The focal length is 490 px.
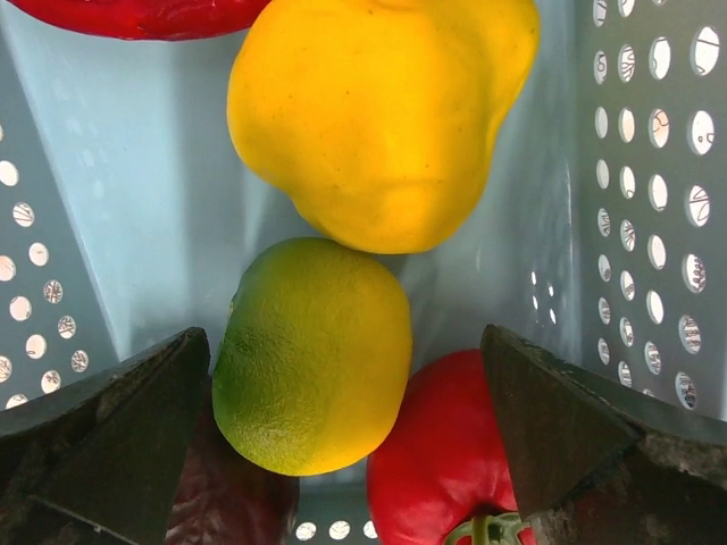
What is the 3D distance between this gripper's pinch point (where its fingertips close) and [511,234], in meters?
0.074

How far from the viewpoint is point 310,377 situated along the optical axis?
13.1cm

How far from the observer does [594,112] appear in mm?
150

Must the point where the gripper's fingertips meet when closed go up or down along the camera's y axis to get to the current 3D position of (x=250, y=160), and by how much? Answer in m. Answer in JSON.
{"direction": "up", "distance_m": 0.050}

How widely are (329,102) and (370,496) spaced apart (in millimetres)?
124

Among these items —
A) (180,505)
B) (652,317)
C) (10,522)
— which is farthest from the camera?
(180,505)

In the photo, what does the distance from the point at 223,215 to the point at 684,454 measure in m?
0.163

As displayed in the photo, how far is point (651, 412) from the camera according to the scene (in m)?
0.082

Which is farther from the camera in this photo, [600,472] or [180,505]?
[180,505]

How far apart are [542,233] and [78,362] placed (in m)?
0.183

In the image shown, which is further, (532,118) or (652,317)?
(532,118)

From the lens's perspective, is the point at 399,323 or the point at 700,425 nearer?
the point at 700,425

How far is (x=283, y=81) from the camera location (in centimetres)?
11.1

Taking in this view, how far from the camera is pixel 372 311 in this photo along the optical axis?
137 mm

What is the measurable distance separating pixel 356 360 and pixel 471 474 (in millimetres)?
47

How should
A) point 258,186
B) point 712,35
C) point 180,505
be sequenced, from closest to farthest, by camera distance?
point 712,35 < point 180,505 < point 258,186

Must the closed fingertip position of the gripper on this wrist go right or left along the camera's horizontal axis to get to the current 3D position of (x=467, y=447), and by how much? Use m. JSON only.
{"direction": "right", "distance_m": 0.036}

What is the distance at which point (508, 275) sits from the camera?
18.4cm

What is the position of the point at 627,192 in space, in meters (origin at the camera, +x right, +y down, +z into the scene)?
(0.072, -0.022, 0.135)

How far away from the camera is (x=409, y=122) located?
0.109 metres

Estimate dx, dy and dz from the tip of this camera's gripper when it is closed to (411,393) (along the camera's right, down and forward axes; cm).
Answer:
(2.2, 1.9, 1.0)

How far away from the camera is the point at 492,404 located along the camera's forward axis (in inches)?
5.60

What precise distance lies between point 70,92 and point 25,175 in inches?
1.37

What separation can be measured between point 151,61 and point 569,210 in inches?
6.17

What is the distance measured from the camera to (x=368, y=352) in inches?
5.32

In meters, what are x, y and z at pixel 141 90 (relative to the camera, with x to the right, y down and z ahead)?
(-0.081, -0.066, 0.175)

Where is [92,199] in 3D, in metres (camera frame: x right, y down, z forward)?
(-0.107, -0.029, 0.190)
